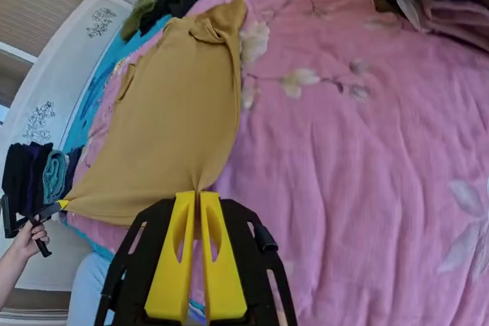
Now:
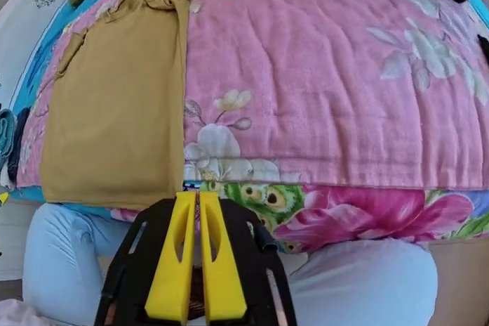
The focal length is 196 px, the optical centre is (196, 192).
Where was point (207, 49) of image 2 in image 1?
[257, 179]
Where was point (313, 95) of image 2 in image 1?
[358, 286]
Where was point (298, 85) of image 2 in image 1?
[347, 269]
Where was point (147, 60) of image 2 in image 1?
[192, 165]
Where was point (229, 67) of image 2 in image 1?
[279, 218]
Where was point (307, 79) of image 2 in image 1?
[359, 264]
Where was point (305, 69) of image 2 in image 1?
[361, 248]
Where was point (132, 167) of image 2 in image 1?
hidden
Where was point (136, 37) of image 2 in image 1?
[181, 121]
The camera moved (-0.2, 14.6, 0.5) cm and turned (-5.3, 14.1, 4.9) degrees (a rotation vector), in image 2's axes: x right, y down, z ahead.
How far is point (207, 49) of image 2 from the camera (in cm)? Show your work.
Match in image 1: (257, 179)
Lens distortion: too large to triangulate
Depth by eye ≈ 21.5 cm
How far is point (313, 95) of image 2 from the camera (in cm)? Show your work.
Match in image 1: (358, 286)
Lens distortion: too large to triangulate
Depth by eye ≈ 15.3 cm
